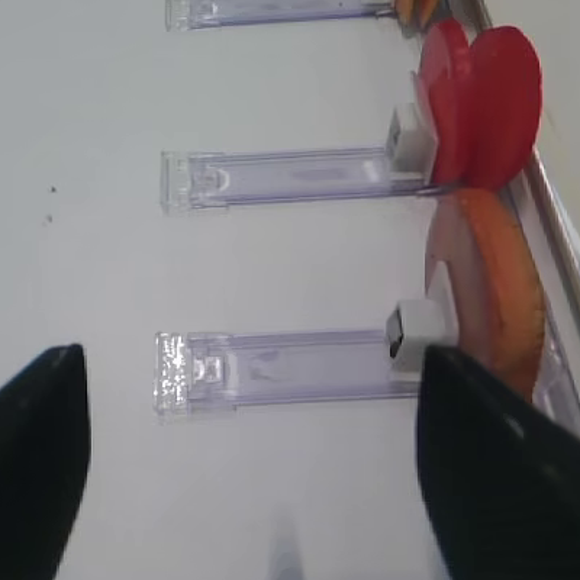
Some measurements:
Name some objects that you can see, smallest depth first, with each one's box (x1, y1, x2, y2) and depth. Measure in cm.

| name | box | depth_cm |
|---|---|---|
| orange toy carrot | [426, 188, 545, 400] | 24.7 |
| clear plastic rail | [155, 331, 419, 416] | 33.2 |
| red toy slice | [463, 26, 542, 190] | 33.2 |
| red toy slice | [419, 19, 474, 186] | 34.1 |
| clear plastic rail | [161, 146, 439, 215] | 39.9 |

